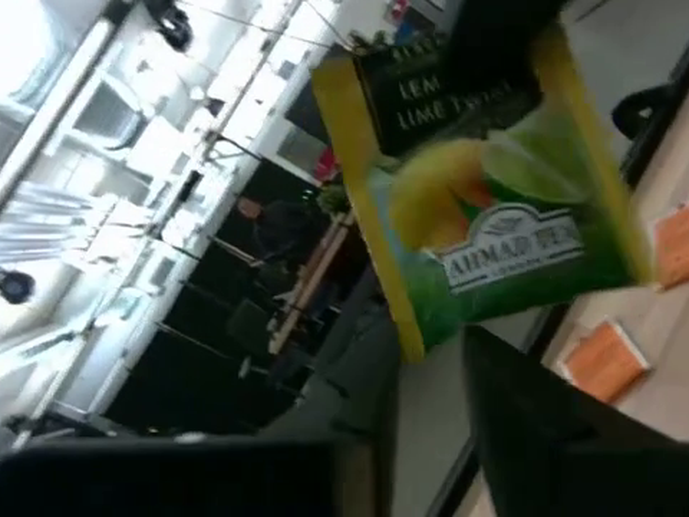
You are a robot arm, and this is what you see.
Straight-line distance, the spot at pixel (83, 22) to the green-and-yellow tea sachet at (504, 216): 12 feet.
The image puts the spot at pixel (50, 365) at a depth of 13 feet.
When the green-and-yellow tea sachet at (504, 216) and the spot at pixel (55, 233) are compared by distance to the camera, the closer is the green-and-yellow tea sachet at (504, 216).
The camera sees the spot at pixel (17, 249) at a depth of 11 feet.
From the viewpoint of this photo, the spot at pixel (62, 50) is 10 feet away.
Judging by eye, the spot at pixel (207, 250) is 14 feet from the camera.
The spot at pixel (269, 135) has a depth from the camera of 14 feet.
